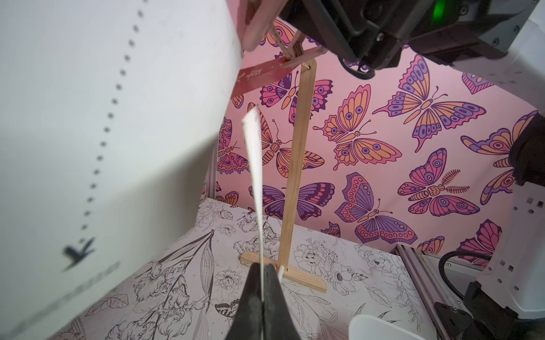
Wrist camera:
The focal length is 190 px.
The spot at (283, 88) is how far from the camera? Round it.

64 cm

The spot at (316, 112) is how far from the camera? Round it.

63 cm

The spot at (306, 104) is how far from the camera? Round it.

35 cm

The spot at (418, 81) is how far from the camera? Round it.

52 cm

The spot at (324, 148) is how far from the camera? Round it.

65 cm

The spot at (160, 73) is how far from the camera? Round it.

6 cm

